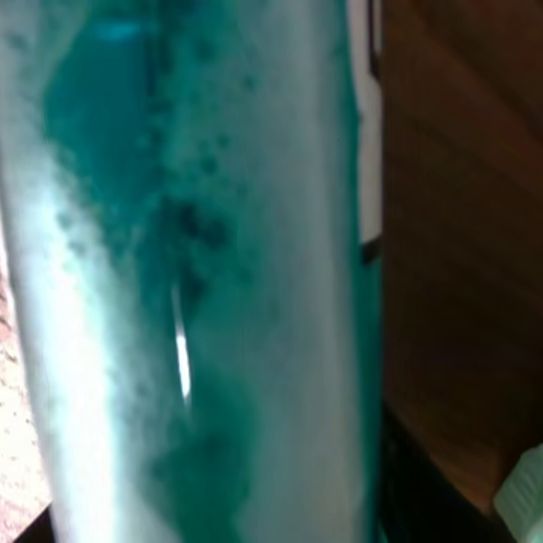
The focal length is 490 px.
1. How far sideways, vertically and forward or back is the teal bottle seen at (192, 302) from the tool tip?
Left 0.4 cm / up 4.4 cm / back 2.1 cm
